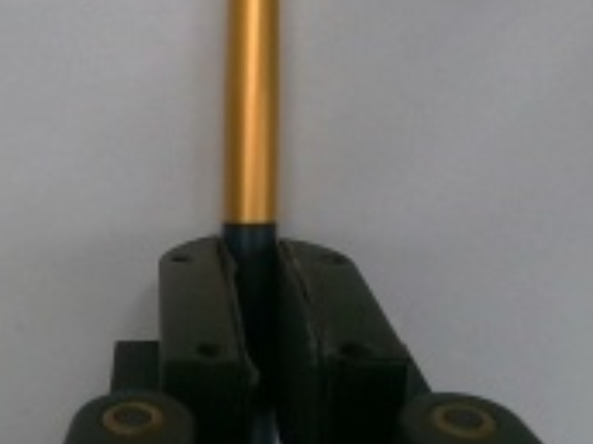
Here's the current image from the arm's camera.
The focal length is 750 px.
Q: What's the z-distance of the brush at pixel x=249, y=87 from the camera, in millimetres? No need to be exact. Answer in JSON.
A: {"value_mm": 99}
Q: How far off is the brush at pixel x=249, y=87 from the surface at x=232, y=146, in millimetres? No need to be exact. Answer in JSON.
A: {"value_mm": 8}
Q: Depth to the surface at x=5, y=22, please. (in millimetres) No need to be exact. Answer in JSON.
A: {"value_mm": 102}
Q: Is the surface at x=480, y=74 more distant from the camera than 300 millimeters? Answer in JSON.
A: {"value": false}
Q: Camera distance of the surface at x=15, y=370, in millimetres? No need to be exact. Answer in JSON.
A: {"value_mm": 105}
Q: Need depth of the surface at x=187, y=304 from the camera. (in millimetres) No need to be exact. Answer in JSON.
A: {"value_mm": 80}
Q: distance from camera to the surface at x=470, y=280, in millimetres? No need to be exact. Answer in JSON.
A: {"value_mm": 115}
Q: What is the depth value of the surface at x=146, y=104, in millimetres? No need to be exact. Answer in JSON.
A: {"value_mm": 106}
